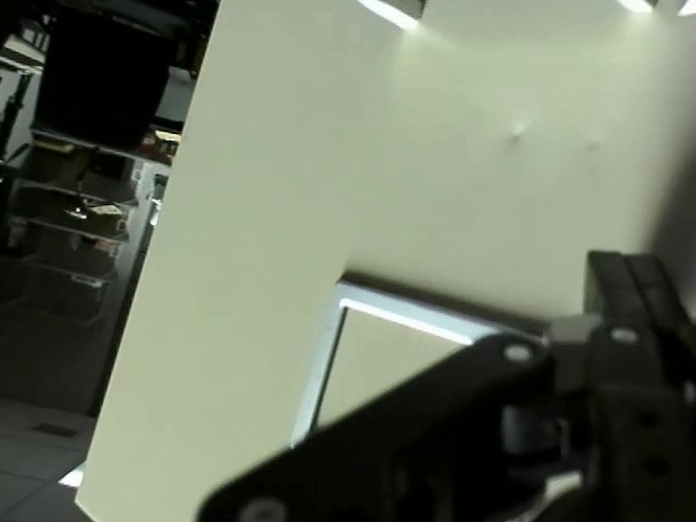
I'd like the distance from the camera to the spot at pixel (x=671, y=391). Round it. Roughly 4in.
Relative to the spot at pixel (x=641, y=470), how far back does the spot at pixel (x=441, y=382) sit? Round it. I'd say 1in.
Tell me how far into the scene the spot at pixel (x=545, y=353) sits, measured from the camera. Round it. Somewhere near 5in.
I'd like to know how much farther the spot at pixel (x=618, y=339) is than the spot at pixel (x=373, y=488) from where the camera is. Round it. by 1in
